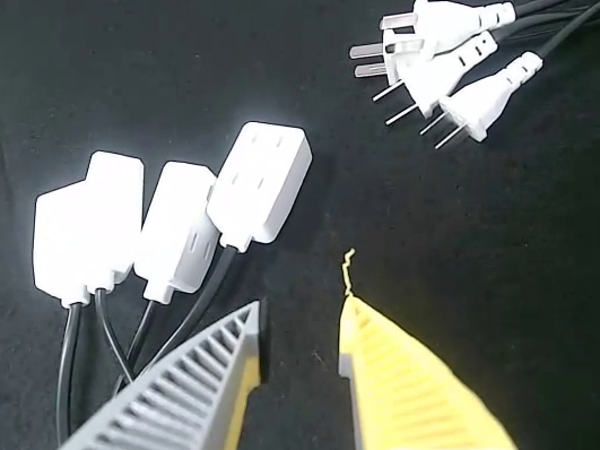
> Compute the depth of the sockets at pixel (x=172, y=231) in camera coordinates. [millimetres] Return JSON.
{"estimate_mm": 203}
> How much distance separates the camera from the spot at pixel (x=306, y=404) in millimetres? Return JSON.
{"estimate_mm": 187}
> Hey, which is nearer the camera, the spot at pixel (x=500, y=185) or the spot at pixel (x=202, y=97)? Return JSON.
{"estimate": "spot at pixel (x=500, y=185)"}
> What's the range from the camera to the spot at pixel (x=533, y=23) in millimetres? Return JSON.
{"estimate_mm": 210}
> How far is the spot at pixel (x=220, y=41) from where the picture was taken in millimetres? Return JSON.
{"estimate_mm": 282}
> Which is nearer to the camera, would you say: the spot at pixel (x=220, y=317) or the spot at pixel (x=215, y=137)? Return JSON.
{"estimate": "spot at pixel (x=220, y=317)"}
